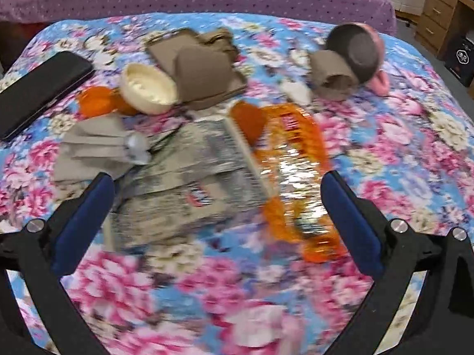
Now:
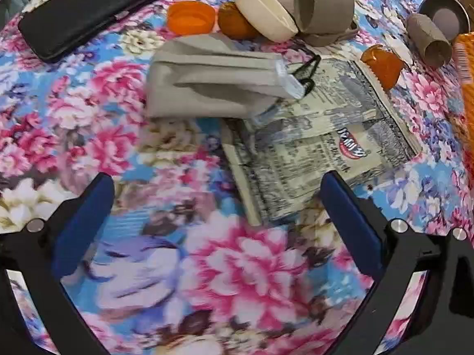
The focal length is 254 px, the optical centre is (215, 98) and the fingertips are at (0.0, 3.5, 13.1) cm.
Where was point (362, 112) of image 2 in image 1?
[213, 166]
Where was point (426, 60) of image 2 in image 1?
[328, 96]
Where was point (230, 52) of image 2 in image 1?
[104, 133]
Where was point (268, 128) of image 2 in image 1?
[131, 185]
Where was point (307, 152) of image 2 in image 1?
[157, 203]
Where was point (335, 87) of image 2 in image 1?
[198, 146]
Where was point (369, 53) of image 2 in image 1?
[234, 110]
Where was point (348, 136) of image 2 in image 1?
[198, 187]
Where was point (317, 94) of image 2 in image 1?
[177, 155]
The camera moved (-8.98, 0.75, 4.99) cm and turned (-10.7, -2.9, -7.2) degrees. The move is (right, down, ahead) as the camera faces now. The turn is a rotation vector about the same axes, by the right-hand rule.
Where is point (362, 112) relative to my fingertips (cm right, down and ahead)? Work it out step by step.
Match in image 1: (213, 166)
Lens distortion: too large to triangulate
Depth ≈ 14.5 cm
Right of the camera ≈ 9.5 cm
Down from the camera ≈ 0.9 cm
From the fingertips = (right, down, depth) − fingertips = (9.5, 0.9, 14.5) − (0.0, 3.5, 13.1) = (9.5, -2.6, 1.4) cm
Is that point where the fingertips would close? no
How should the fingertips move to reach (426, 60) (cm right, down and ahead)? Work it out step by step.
Match in image 1: (328, 96)
Lens distortion: too large to triangulate
Depth ≈ 20.4 cm
Right of the camera ≈ 23.0 cm
Down from the camera ≈ -4.2 cm
From the fingertips = (right, down, depth) − fingertips = (23.0, -4.2, 20.4) − (0.0, 3.5, 13.1) = (23.0, -7.7, 7.3) cm
Is that point where the fingertips would close? no
